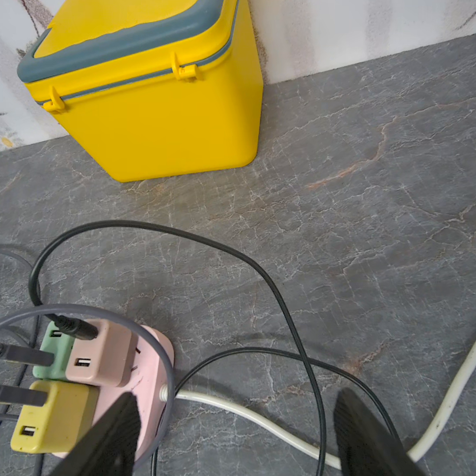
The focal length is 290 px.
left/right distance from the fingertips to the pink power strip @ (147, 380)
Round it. left by 0.07 metres
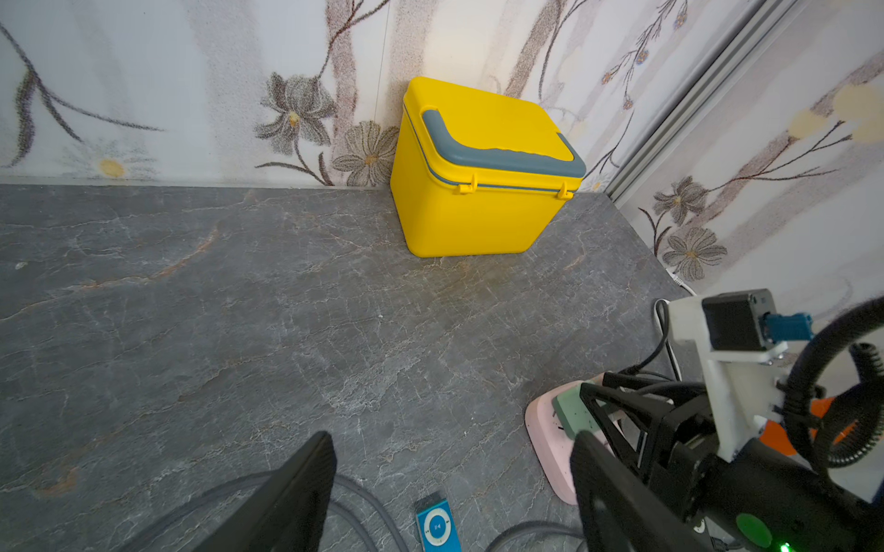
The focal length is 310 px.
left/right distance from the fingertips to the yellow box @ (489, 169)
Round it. right by 0.04 metres
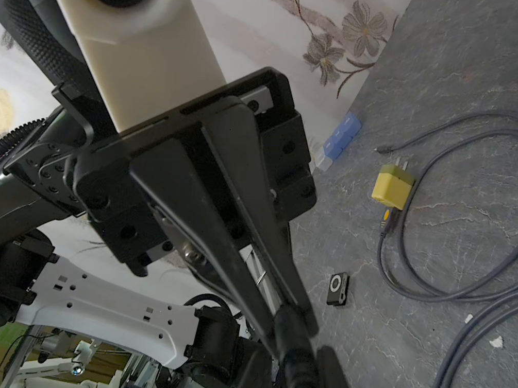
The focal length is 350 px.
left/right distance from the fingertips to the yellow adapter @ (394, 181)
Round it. right by 0.13 metres
